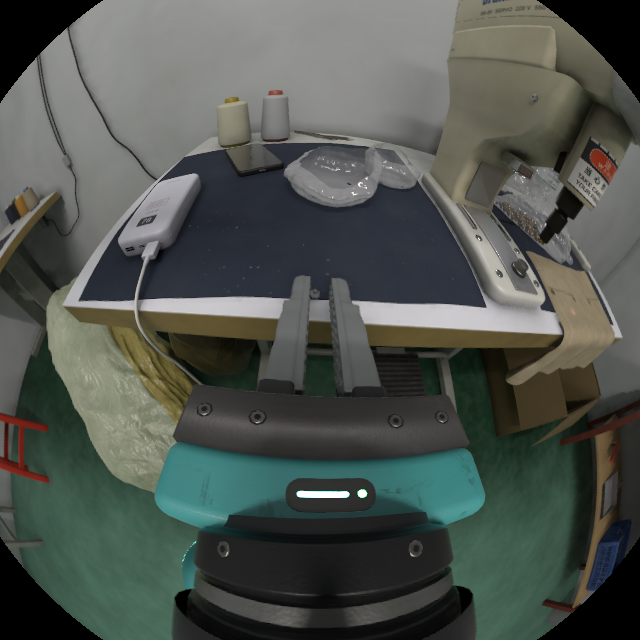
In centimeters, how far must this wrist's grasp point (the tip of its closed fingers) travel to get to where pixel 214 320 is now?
9.1

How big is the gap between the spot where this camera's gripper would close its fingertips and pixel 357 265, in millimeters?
61

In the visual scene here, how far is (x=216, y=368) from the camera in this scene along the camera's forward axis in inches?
28.28

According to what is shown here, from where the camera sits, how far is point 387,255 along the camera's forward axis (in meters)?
0.222

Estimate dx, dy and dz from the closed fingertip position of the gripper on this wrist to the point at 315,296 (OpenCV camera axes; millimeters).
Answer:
(-4, 5, 19)

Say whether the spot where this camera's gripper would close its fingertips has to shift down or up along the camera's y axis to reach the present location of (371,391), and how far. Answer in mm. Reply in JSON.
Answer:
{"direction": "down", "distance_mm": 48}

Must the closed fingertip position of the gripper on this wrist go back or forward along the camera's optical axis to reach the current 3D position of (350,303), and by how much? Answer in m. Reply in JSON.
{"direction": "back", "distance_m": 0.035}

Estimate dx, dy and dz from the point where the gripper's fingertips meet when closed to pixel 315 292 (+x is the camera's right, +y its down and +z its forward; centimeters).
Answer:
(-0.4, 0.2, 1.8)

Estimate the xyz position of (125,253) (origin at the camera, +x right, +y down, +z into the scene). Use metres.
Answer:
(-0.220, -0.075, 0.192)

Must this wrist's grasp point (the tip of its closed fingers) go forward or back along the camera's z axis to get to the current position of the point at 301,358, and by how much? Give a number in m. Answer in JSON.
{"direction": "back", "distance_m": 0.075}

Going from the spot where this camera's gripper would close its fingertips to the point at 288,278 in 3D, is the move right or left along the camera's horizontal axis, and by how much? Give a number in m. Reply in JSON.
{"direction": "left", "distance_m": 0.027}

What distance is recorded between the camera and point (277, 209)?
0.821 ft

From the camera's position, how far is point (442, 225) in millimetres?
270

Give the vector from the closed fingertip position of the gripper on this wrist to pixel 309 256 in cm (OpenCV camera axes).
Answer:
(-1.0, -3.6, 4.4)

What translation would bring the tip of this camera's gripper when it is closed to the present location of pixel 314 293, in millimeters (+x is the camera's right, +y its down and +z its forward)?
(-4, 2, 19)

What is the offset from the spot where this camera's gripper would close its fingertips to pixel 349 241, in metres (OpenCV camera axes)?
(0.030, -0.057, 0.061)

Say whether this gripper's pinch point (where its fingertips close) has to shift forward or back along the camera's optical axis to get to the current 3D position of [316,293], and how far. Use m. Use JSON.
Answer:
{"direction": "forward", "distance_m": 0.020}
